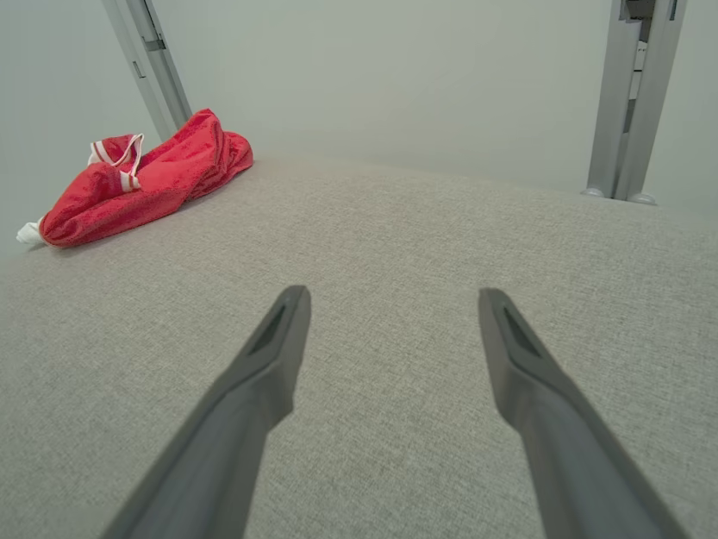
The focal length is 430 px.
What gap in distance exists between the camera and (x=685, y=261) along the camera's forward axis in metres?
0.27

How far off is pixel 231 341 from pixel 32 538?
0.441 feet

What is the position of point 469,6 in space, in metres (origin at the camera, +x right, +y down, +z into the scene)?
(0.159, -0.380, 0.595)

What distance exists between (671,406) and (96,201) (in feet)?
1.58

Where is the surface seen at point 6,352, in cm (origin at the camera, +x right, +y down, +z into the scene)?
(-26.6, 6.3, 32.5)

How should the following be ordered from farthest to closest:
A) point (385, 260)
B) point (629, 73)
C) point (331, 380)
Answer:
point (629, 73) → point (385, 260) → point (331, 380)

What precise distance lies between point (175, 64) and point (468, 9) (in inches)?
30.59

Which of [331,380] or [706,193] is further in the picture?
[706,193]

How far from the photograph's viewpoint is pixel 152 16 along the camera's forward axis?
1.00 meters

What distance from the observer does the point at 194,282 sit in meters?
0.34

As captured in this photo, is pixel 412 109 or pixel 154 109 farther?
pixel 154 109

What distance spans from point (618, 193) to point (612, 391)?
1.740 ft

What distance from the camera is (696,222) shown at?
12.24 inches

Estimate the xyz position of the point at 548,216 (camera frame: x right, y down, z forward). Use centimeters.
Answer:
(15.5, -4.4, 33.9)

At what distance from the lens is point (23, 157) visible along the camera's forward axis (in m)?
0.82

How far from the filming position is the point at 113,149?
54.6cm

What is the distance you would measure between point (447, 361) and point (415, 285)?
69mm

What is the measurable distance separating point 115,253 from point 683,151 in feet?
2.26

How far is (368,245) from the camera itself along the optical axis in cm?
33.4

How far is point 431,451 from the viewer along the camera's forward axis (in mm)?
192

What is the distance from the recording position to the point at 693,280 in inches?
9.74

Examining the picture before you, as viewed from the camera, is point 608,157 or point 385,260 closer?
point 385,260

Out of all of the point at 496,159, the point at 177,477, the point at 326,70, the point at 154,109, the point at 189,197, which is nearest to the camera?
the point at 177,477
